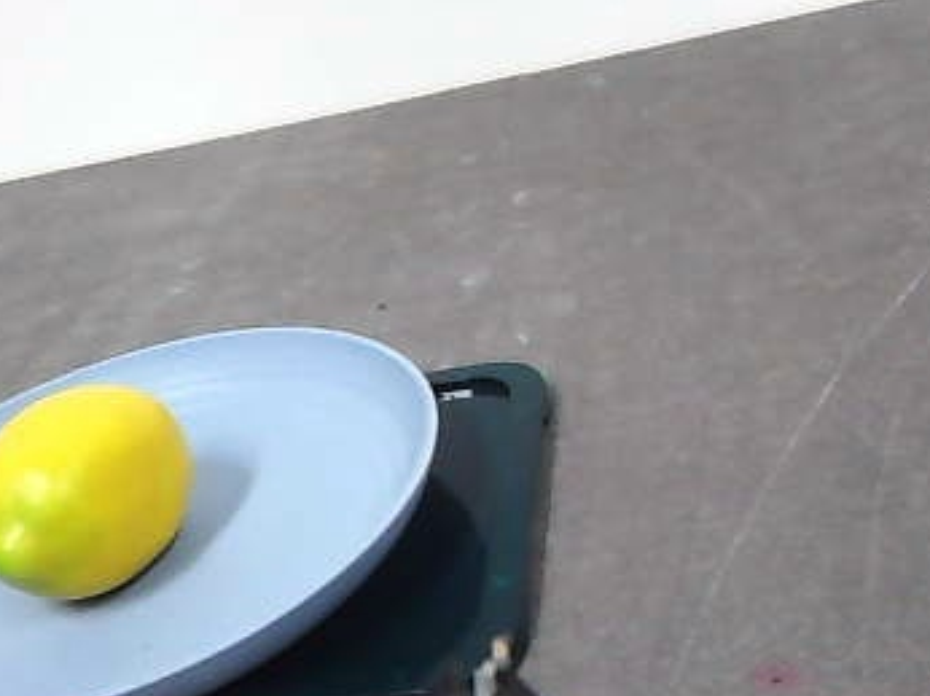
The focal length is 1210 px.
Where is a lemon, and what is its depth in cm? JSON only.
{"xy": [81, 487], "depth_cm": 33.0}
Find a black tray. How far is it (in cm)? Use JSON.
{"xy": [458, 587], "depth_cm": 33.0}
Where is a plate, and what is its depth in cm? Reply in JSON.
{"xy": [307, 425], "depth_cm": 40.6}
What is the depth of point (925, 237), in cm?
44.5
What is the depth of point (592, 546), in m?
0.341
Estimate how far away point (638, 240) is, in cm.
50.1
